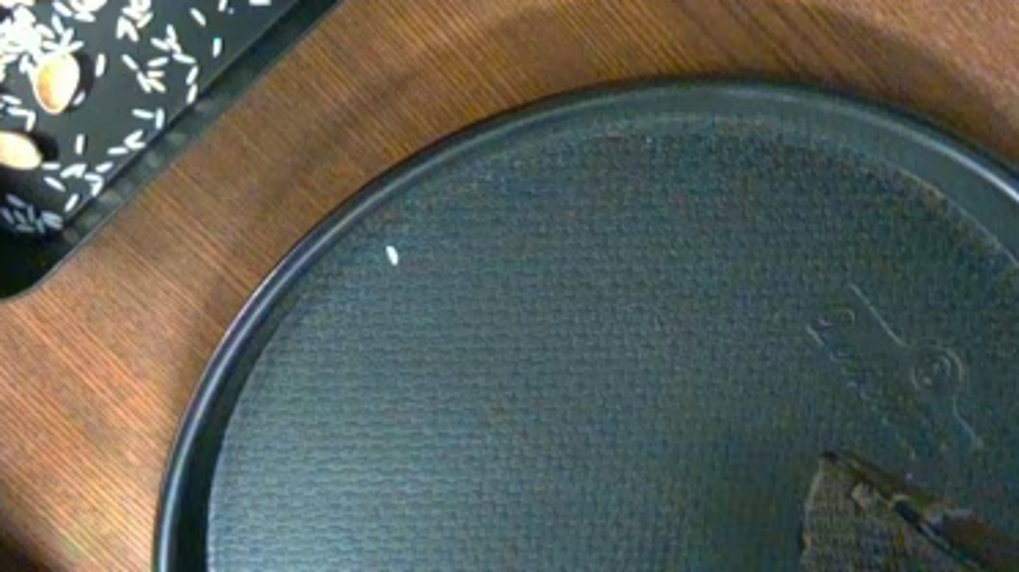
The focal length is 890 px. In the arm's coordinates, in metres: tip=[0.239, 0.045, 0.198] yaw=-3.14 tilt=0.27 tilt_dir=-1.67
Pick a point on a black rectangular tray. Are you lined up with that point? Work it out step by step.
Black rectangular tray: pixel (299, 1)
Going straight down, the gripper lands at: (363, 171)
Gap right in the picture ≈ -0.021 m
Gap up in the picture ≈ 0.057 m
Picture right, in the arm's axes = (cos(yaw), sin(yaw)) = (cos(-3.14), sin(-3.14)) = (-1.000, -0.002)
Picture up, in the arm's axes = (-sin(yaw), cos(yaw)) = (0.002, -1.000)
Move = gap right · picture right + gap up · picture up = -0.021 · (-1.000, -0.002) + 0.057 · (0.002, -1.000) = (0.021, -0.057) m
New position = tip + move = (0.239, 0.045) + (0.021, -0.057) = (0.260, -0.012) m
Length of the move = √(0.021² + (-0.057)²) = 0.061 m
Lined up (within 0.02 m)? 0.061 ≥ 0.02, so no
